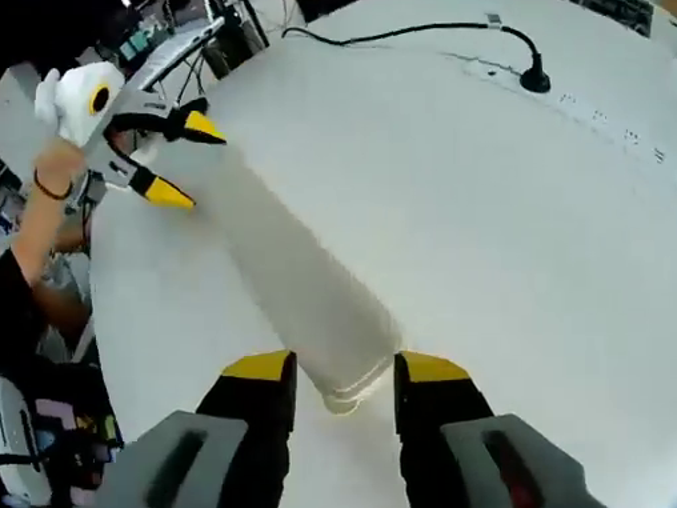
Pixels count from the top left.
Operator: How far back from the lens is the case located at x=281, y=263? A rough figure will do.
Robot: 213mm
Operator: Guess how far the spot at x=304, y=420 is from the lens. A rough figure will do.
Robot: 156mm
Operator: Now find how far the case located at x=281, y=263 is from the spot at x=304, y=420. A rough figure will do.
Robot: 117mm
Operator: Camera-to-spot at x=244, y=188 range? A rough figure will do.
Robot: 267mm
